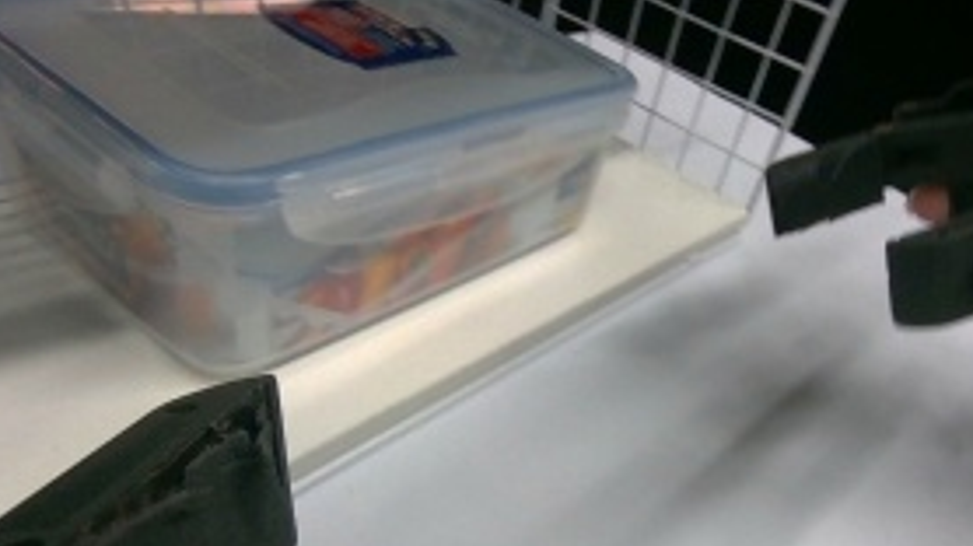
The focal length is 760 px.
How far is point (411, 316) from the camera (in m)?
0.269
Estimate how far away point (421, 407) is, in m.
0.247
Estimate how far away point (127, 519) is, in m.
0.061
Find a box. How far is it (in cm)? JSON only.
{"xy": [306, 141], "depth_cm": 19.4}
